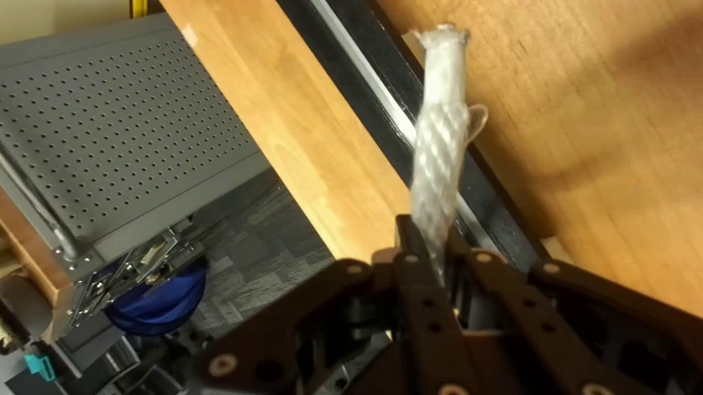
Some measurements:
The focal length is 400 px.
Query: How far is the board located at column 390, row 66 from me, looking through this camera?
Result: The camera is 28.8 centimeters from the board located at column 390, row 66.
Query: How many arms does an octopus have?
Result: An octopus has eight arms.
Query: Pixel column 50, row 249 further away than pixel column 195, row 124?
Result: no
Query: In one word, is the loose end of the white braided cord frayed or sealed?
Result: Frayed
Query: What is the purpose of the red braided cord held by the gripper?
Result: The cord is white, not red.
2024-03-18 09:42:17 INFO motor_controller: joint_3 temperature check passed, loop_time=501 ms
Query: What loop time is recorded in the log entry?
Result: 501 ms
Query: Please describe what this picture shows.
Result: A black gripper holds a short length of white braided cord above a wooden surface with a black rail, with a perforated grey panel and a blue object in the background.
